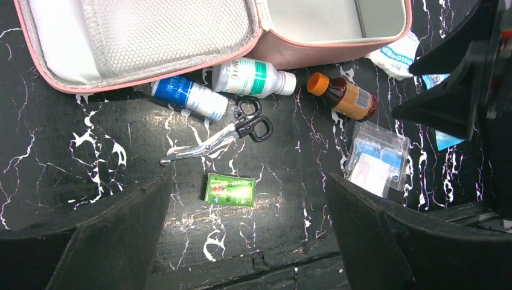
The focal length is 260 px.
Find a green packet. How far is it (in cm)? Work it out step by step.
Pixel: (230, 190)
Edge pixels: (206, 188), (254, 193)
Apparent span = sqrt((254 - 206)^2 + (193 - 188)^2) = 48 px
Actual span ≈ 5.9 cm
Distance from the camera = focal length * actual span / apparent span = 260 * 5.9 / 48 = 32.0 cm
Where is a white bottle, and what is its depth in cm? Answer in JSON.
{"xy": [247, 77], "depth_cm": 29.6}
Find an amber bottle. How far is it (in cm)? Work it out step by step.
Pixel: (345, 98)
Edge pixels: (309, 79), (374, 112)
Apparent span = sqrt((374 - 309)^2 + (112 - 79)^2) = 73 px
Actual span ≈ 10.4 cm
Distance from the camera = focal length * actual span / apparent span = 260 * 10.4 / 73 = 37.0 cm
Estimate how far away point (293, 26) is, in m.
0.365
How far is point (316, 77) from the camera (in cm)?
35.4
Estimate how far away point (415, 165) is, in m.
0.456
